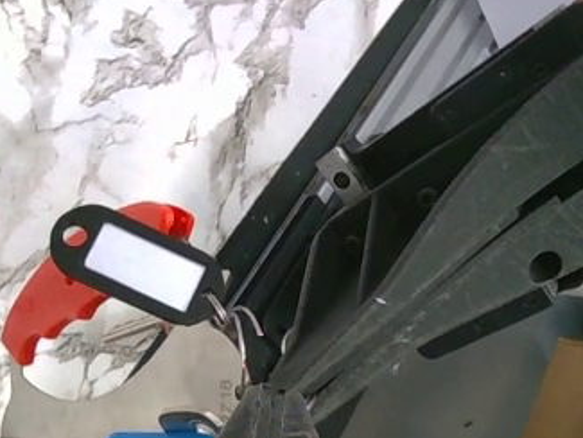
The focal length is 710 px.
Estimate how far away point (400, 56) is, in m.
0.578
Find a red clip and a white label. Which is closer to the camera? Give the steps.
Red clip: at (51, 302), depth ≈ 24.6 cm
White label: at (126, 257), depth ≈ 19.1 cm
Compare the depths: 19.1 < 24.6
Closer to the camera: white label
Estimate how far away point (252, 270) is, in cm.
45.1
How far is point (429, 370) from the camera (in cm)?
58.5
